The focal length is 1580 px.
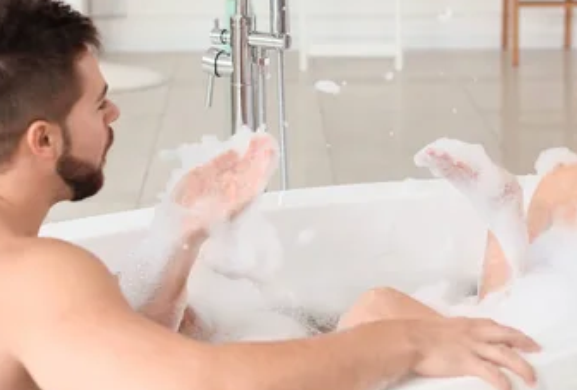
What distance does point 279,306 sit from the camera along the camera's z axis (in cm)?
249

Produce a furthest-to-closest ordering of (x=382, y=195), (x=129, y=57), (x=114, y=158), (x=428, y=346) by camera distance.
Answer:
1. (x=129, y=57)
2. (x=114, y=158)
3. (x=382, y=195)
4. (x=428, y=346)

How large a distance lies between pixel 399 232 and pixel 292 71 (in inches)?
168

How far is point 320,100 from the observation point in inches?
239

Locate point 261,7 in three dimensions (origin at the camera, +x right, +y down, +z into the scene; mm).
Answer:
(-124, -875, 7393)

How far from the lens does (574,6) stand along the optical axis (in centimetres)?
699

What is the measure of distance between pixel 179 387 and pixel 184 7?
6.05 m

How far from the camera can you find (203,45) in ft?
24.3

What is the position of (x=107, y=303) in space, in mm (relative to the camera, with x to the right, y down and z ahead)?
(-168, 100, 1477)

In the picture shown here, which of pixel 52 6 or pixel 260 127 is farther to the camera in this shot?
pixel 260 127

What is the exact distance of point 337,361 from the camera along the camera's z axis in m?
1.54

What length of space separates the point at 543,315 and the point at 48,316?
105cm

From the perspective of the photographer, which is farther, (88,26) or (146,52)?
(146,52)

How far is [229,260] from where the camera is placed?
7.45 feet

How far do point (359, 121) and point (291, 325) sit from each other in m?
3.24

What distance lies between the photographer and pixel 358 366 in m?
1.55

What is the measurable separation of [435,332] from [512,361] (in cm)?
9

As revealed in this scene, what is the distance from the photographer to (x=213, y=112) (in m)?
5.87

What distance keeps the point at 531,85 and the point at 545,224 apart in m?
3.88

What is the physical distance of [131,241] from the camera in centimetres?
234

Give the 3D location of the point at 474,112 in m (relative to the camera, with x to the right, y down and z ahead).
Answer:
(0.68, -0.30, 5.74)

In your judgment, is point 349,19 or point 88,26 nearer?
point 88,26

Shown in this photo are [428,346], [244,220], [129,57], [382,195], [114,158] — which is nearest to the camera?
[428,346]
